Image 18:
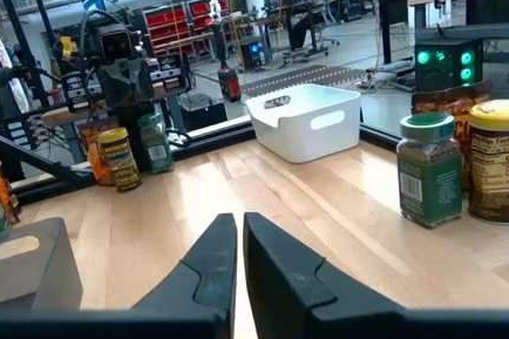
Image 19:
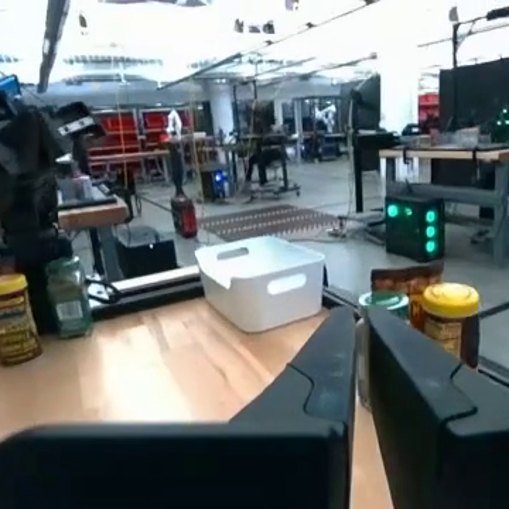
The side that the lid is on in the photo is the right.
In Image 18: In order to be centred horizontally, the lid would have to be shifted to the left.
